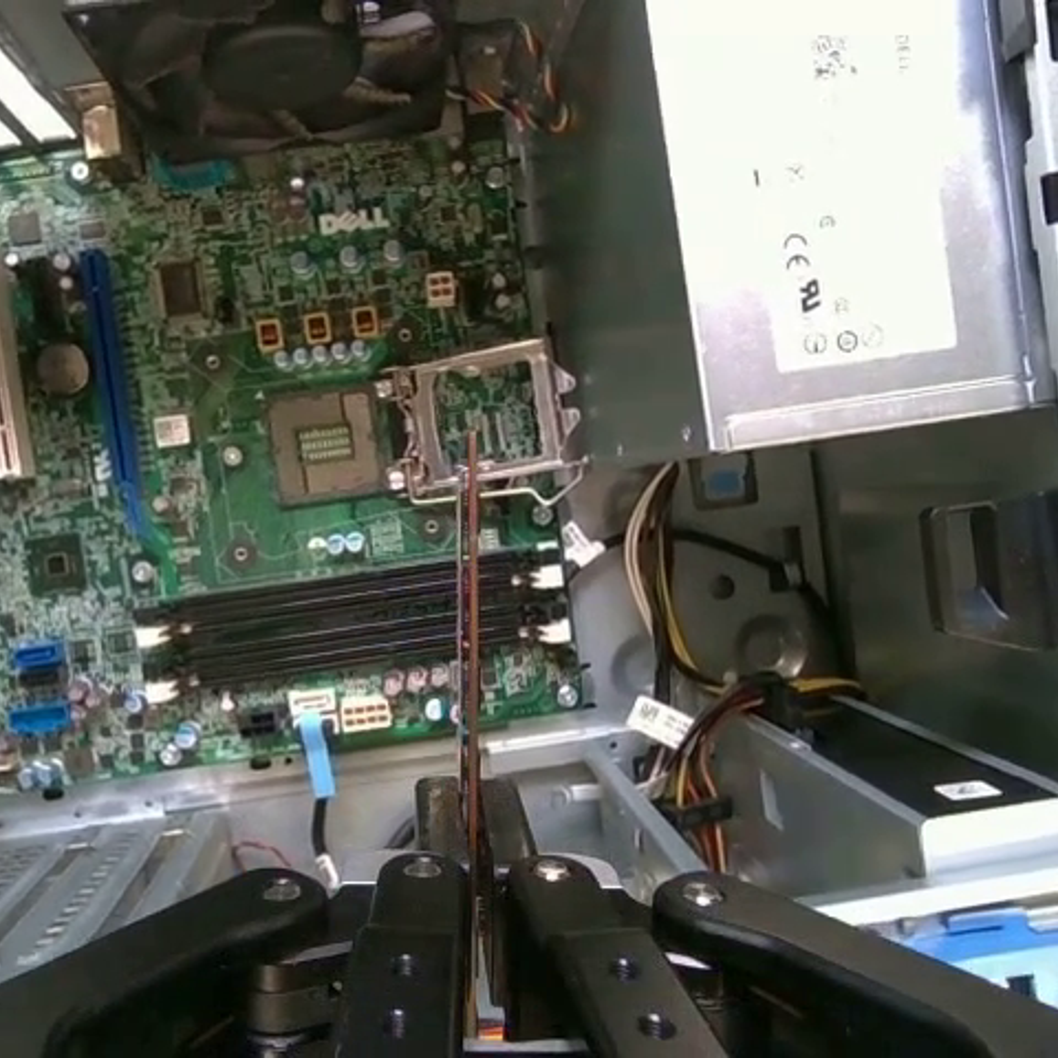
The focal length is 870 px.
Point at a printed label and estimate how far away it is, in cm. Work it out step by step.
Pixel: (849, 175)
Opposite edges: (760, 201), (940, 195)
Size in the image = sqrt((940 - 760)**2 + (201 - 195)**2) = 180 px
Actual size ~ 4.2 cm
Depth = focal length * actual size / size in the image = 870 * 4.2 / 180 = 20.3 cm
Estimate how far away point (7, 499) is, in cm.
33.5
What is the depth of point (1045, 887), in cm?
19.7
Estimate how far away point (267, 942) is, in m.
0.10
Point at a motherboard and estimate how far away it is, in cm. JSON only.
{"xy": [201, 384], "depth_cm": 33.7}
